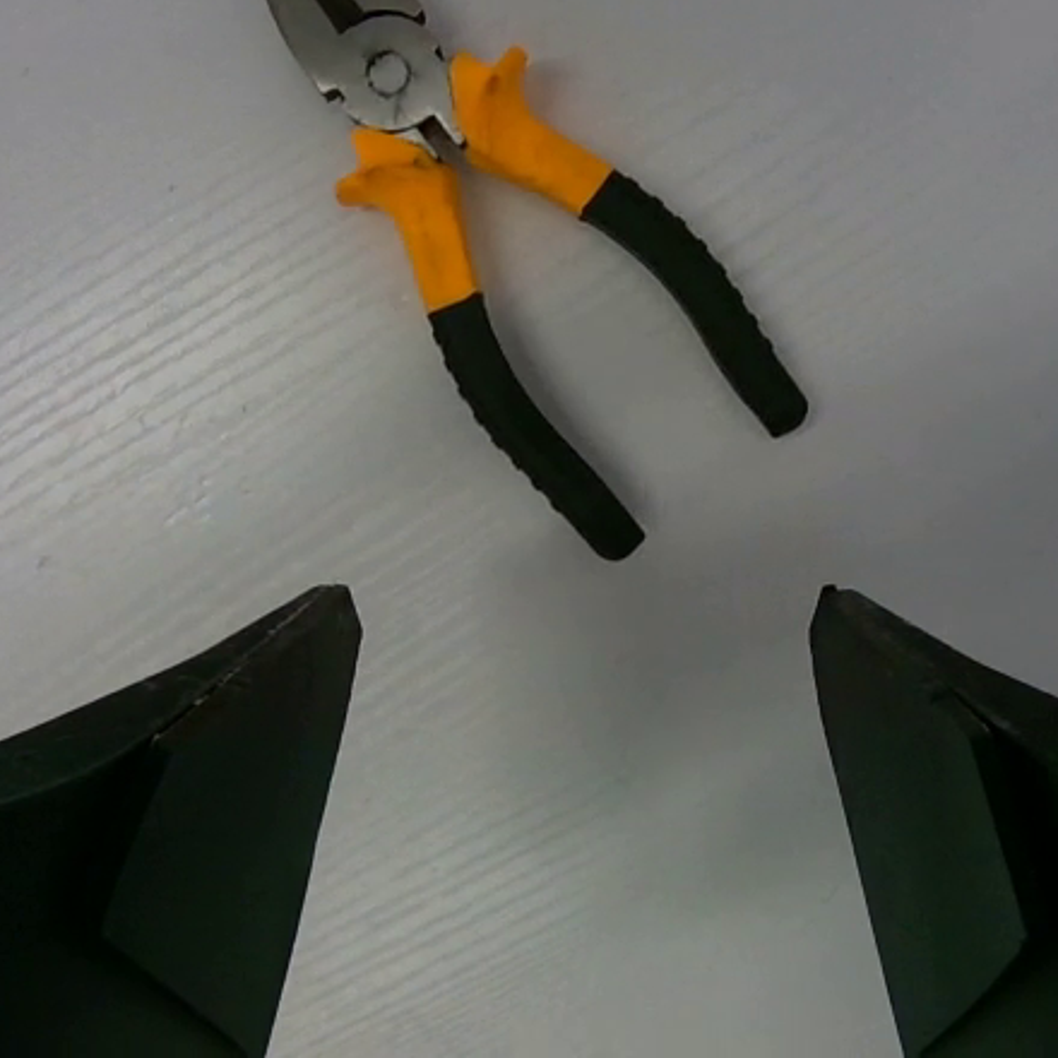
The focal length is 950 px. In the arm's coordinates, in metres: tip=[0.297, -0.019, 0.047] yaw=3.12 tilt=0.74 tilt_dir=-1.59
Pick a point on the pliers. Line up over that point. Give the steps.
Pliers: pixel (419, 107)
Spot straight below the gripper: (582, 553)
Offset right in the picture ≈ -0.029 m
Offset up in the picture ≈ 0.086 m
Picture right, in the arm's axes = (cos(yaw), sin(yaw)) = (cos(3.12), sin(3.12)) = (-1.000, 0.022)
Picture up, in the arm's axes = (-sin(yaw), cos(yaw)) = (-0.022, -1.000)
Move = offset right × picture right + offset up × picture up = -0.029 × (-1.000, 0.022) + 0.086 × (-0.022, -1.000) = (0.027, -0.087) m
New position = tip + move = (0.297, -0.019) + (0.027, -0.087) = (0.324, -0.106) m
Distance to move = √(0.027² + (-0.087)²) = 0.091 m
Lined up to begin with (within 0.02 m)? 0.091 ≥ 0.02, so no
